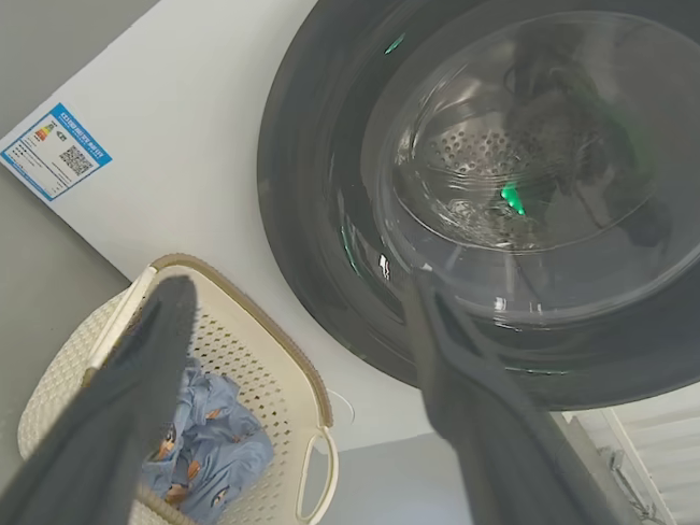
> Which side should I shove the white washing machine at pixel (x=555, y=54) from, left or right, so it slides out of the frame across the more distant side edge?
right
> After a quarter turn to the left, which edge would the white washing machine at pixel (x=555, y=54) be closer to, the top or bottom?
top
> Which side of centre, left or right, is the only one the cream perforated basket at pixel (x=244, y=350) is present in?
left
